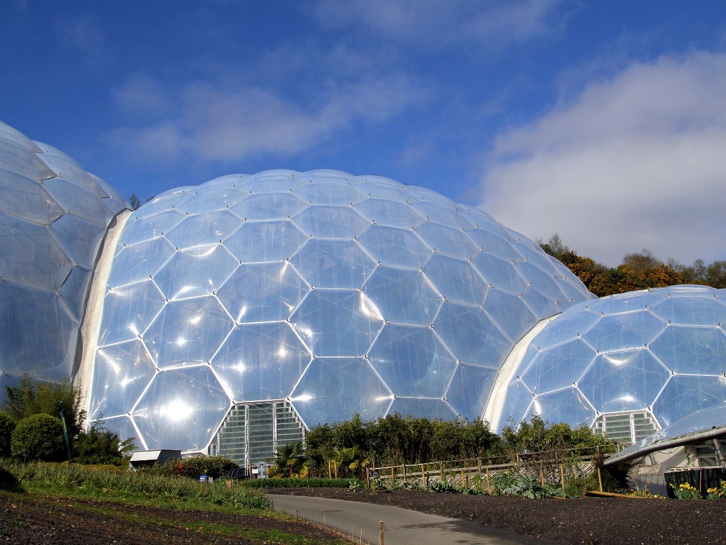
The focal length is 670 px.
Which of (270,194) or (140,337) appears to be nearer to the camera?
(140,337)

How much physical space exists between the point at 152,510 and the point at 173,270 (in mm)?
15091

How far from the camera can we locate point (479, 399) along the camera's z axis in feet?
77.4

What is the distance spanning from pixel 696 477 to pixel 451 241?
15918mm

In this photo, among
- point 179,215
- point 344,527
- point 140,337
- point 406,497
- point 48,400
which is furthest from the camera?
point 179,215

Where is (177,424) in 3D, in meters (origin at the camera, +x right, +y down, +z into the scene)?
(-5.90, 4.85, 21.58)

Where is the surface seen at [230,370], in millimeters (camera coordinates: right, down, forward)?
(-4353, 3223, 22304)

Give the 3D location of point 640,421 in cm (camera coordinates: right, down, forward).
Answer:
(843, 453, 2034)

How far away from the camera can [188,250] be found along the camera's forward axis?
1021 inches

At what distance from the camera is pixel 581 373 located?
2217 cm

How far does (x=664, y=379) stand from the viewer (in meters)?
20.7

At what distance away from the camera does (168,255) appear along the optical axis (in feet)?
85.3

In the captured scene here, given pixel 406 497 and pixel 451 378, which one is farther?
pixel 451 378

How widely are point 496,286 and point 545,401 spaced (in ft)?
20.8

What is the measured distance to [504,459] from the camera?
18909mm

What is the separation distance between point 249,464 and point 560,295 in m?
15.7

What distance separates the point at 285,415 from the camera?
71.8 feet

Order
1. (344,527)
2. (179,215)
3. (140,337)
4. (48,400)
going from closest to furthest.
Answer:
1. (344,527)
2. (48,400)
3. (140,337)
4. (179,215)

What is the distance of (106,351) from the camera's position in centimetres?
2381

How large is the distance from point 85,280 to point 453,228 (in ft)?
49.6

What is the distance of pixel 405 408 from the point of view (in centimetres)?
2212

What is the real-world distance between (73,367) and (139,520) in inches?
626

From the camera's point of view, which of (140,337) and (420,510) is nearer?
(420,510)
